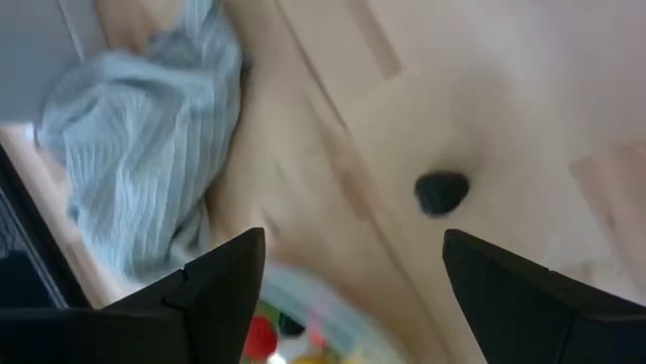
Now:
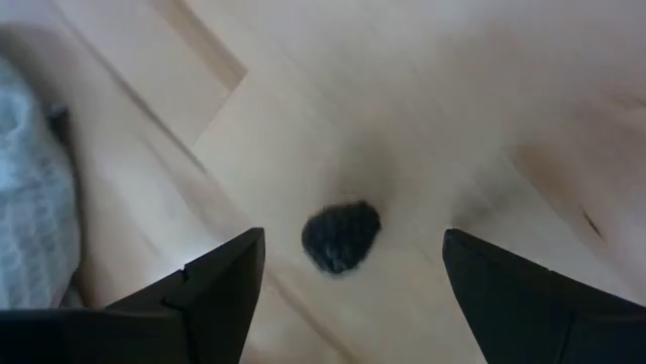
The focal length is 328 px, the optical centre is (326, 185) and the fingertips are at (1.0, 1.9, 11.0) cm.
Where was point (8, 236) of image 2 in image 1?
[195, 140]
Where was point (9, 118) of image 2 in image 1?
[221, 60]
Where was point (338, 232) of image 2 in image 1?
[444, 187]
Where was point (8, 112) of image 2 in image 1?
[222, 56]
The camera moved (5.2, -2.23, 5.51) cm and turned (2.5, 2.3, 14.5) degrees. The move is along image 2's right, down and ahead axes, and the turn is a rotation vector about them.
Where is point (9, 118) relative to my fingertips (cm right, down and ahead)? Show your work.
In image 1: (221, 60)
Lens distortion: small
Without the rotation = (221, 60) rotated by (-2.5, -2.3, -14.5) degrees = (182, 106)
Disparity in x = 182 - 9 = 173 px
Pixels from centre = 182 - 326 = -144 px
Depth = (focal length · move right - pixels from centre · move ahead) / disparity = (328 · 5.2 - (-144) · 5.51) / 173 = (1705.6 - (-793.44)) / 173 = 2499.04 / 173 = 14.4 cm
Right of the camera ≈ -14.1 cm
Down from the camera ≈ -3.0 cm
Offset = (right, down, depth) - fingertips = (-14.1, -3.0, 14.4) - (1.0, 1.9, 11.0) = (-15.1, -4.9, 3.4) cm
Between the fingers? no
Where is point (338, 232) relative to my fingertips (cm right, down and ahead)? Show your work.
In image 1: (444, 187)
Lens distortion: small
Without the rotation = (444, 187) rotated by (-2.5, -2.3, -14.5) degrees = (428, 173)
Disparity in x = 428 - 338 = 90 px
Pixels from centre = 428 - 326 = 102 px
Depth = (focal length · move right - pixels from centre · move ahead) / disparity = (328 · 5.2 - 102 · 5.51) / 90 = (1705.6 - 562.02) / 90 = 1143.58 / 90 = 12.7 cm
Right of the camera = (x - centre x) · depth / focal length = (338 - 326) · 12.7 / 328 = 0.5 cm
Down from the camera = (y - centre y) · depth / focal length = (232 - 185) · 12.7 / 328 = 1.8 cm
Offset = (right, down, depth) - fingertips = (0.5, 1.8, 12.7) - (1.0, 1.9, 11.0) = (-0.5, -0.1, 1.7) cm
Between the fingers? no
